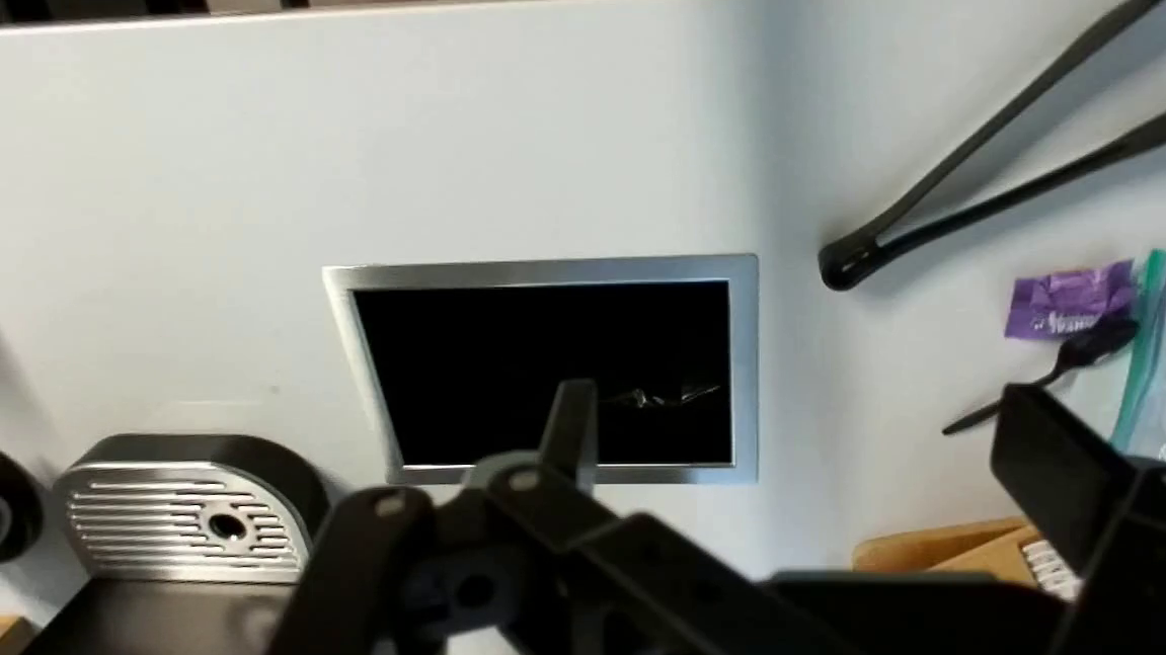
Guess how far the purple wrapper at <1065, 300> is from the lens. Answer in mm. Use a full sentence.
The distance from the camera to the purple wrapper at <1065, 300> is 450 mm.
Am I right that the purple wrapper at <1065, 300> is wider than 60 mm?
Nope.
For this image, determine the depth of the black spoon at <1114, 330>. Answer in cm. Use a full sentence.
The distance from the camera to the black spoon at <1114, 330> is 46 cm.
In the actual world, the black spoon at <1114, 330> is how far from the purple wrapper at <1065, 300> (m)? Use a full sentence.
The actual distance between the black spoon at <1114, 330> and the purple wrapper at <1065, 300> is close to 0.04 m.
